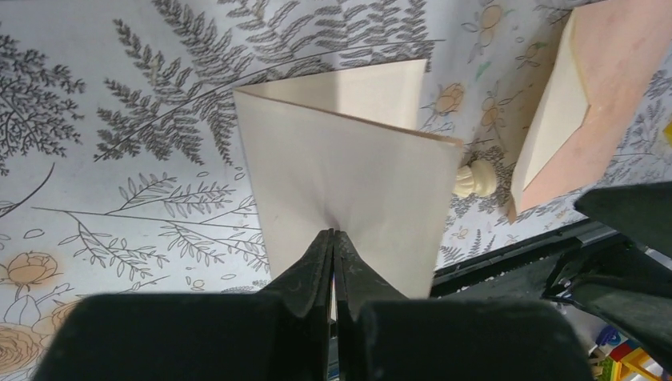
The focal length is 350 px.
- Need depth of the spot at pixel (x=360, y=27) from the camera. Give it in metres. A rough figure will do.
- 0.15 metres
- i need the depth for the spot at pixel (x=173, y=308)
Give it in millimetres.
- 33 millimetres
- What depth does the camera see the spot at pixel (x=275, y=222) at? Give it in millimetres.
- 174 millimetres
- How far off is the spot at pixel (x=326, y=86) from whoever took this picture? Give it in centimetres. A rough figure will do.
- 16 centimetres
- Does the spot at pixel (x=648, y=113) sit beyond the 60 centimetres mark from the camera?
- no
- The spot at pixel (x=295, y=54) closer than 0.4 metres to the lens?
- yes
